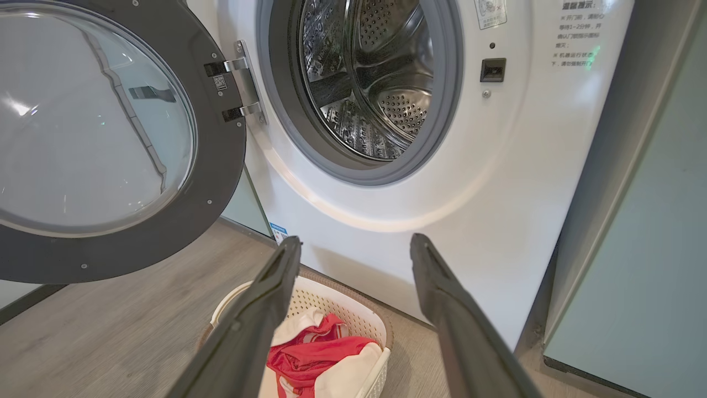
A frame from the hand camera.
How much distance separates the camera from pixel (527, 241) (cm)?
approx. 32.2 centimeters

How far back from the lens is the washing machine door at (99, 139) (cm)?
approx. 37.5 centimeters

the depth at pixel (311, 112) (cm)?
approx. 52.4 centimeters

From the camera's point of view, which is nearer: pixel (318, 283) or pixel (592, 15)?
pixel (592, 15)

Give me the difference in range between pixel (201, 93) and pixel (479, 39), the first being farther. Measure in cm.
approx. 16.1 centimeters

Does pixel (547, 33) sit beyond the 50 centimeters mark from the camera?
no

I want to know how far pixel (311, 112) is from the washing machine door at (99, 139). Measure in cm.
approx. 33.1 centimeters

